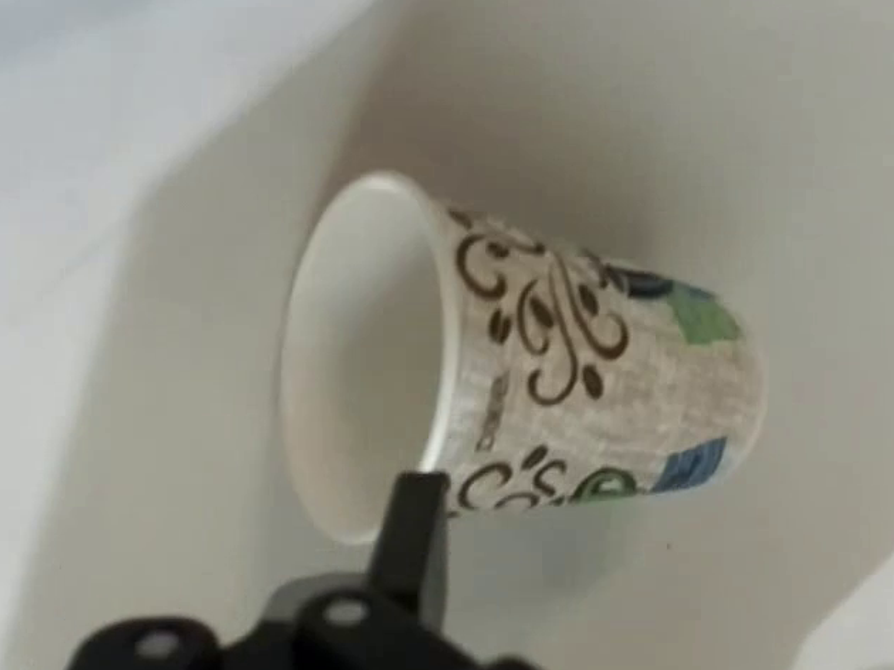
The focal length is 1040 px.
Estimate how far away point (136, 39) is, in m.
0.254
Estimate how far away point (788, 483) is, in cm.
38.9
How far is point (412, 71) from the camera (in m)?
0.285
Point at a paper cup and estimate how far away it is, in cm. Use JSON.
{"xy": [510, 364], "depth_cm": 22.7}
